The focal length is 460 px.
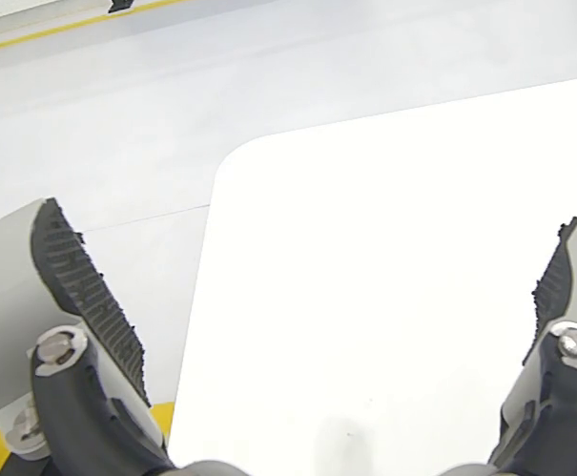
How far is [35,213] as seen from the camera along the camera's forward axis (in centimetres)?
11.1

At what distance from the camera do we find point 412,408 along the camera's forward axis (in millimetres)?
261

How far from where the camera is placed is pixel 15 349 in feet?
0.316

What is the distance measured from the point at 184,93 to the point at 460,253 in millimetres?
1805

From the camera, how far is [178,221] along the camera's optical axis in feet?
4.699

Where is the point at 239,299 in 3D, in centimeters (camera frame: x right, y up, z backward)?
(-3.5, -4.4, -34.0)

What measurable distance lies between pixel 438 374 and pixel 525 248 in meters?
0.111

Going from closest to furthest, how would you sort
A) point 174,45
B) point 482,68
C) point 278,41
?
point 482,68 → point 278,41 → point 174,45

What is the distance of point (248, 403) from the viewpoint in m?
0.289

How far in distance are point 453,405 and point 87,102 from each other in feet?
7.127

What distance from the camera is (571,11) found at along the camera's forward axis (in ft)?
5.360

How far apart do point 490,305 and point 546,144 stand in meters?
0.163

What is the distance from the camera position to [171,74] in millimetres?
2048

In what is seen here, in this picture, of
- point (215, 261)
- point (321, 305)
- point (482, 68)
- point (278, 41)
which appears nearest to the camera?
point (321, 305)

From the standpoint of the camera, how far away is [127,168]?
1675 millimetres

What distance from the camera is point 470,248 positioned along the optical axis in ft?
1.030

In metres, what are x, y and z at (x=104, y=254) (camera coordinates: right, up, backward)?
(-0.546, -0.047, -1.422)

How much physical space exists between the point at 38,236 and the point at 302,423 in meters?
0.210

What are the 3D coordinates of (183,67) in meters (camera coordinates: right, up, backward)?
(-0.472, 0.767, -2.057)

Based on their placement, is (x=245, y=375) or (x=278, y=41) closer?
(x=245, y=375)

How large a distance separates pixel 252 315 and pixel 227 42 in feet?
6.728

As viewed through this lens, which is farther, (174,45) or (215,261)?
(174,45)

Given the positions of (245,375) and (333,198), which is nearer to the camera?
(245,375)
